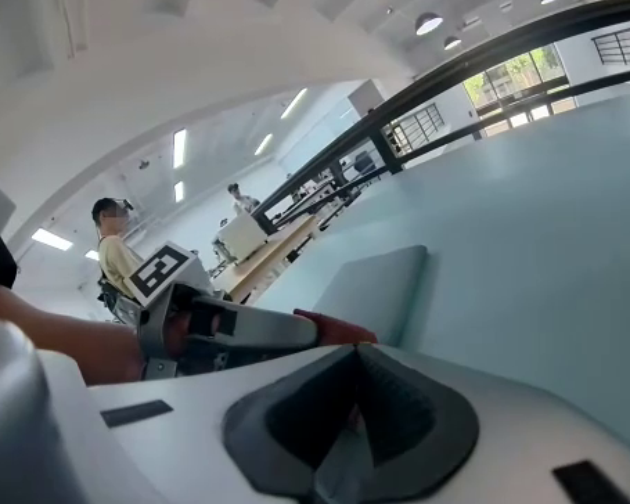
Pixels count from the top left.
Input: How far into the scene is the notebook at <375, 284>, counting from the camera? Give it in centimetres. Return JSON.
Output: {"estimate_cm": 25.4}
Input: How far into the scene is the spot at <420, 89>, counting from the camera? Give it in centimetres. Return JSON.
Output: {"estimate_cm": 52.8}
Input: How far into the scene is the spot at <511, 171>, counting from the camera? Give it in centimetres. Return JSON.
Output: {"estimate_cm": 24.0}
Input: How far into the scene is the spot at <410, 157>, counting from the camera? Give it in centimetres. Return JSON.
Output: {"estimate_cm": 74.3}
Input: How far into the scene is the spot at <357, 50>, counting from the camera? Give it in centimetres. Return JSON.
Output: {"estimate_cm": 317.7}
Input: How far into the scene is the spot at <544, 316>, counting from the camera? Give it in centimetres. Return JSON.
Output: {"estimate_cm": 9.0}
